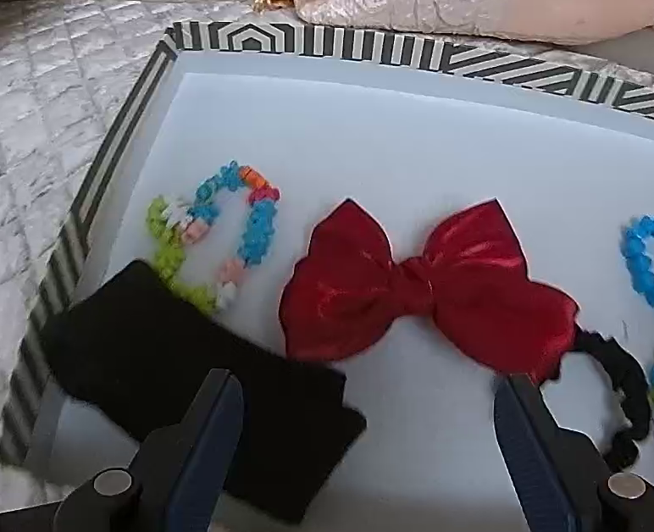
**Question:** Pixel (264, 255) to the shallow tray seen at (441, 53), how far?
Options: 71 mm | 19 mm | 138 mm | 36 mm
**Answer:** 138 mm

**Question:** distance from camera to the red satin bow seen at (429, 282)?
Options: 1151 mm | 194 mm | 351 mm | 635 mm
**Answer:** 194 mm

**Question:** Pixel (264, 255) and pixel (175, 417): which of them is farther from the lens?
Options: pixel (264, 255) | pixel (175, 417)
**Answer:** pixel (264, 255)

**Question:** how far apart pixel (30, 111) and the red satin bow seen at (429, 282)
Options: 511 mm | 129 mm | 257 mm
**Answer:** 257 mm

**Question:** Give me the depth of pixel (230, 15).
Options: 224 mm | 336 mm
**Answer:** 336 mm

